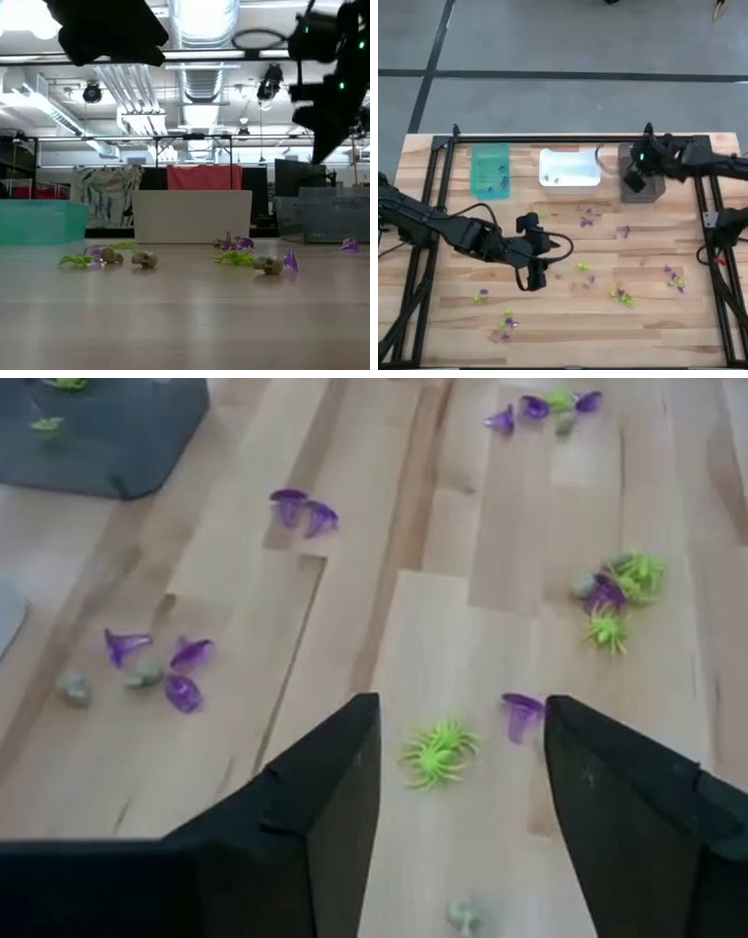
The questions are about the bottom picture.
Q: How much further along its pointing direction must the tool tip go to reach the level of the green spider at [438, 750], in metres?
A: Roughly 0.150 metres ahead of the tips.
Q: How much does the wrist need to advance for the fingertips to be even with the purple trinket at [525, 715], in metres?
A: Roughly 0.172 metres ahead of the tips.
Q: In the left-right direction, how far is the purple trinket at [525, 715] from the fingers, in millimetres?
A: Probably 48 millimetres to the right.
